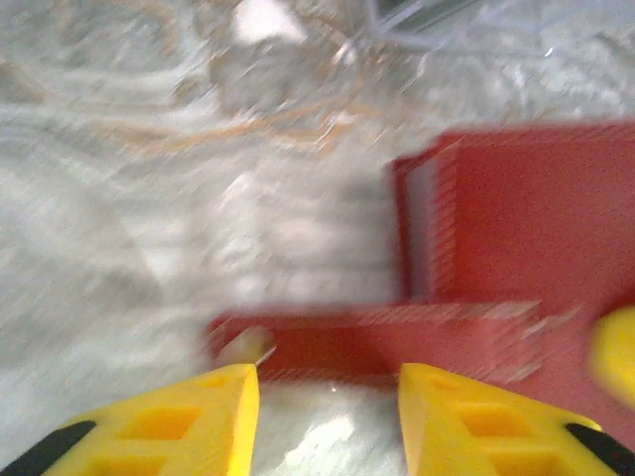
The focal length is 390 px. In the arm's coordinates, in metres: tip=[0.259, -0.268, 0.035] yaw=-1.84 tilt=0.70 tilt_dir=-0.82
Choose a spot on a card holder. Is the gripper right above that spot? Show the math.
Card holder: at (516, 228)
Where the gripper would land: (318, 380)
Offset right in the image ≈ 0.039 m
Offset up in the image ≈ 0.037 m
Image right, in the arm's axes = (cos(yaw), sin(yaw)) = (cos(-1.84), sin(-1.84)) = (-0.266, -0.964)
Image up, in the arm's axes = (-sin(yaw), cos(yaw)) = (0.964, -0.266)
Move = offset right · image right + offset up · image up = 0.039 · (-0.266, -0.964) + 0.037 · (0.964, -0.266) = (0.025, -0.047) m
New position = tip + move = (0.259, -0.268) + (0.025, -0.047) = (0.284, -0.315) m
Length of the move = √(0.025² + (-0.047)²) = 0.053 m
Lined up (within 0.02 m)? 0.053 ≥ 0.02, so no
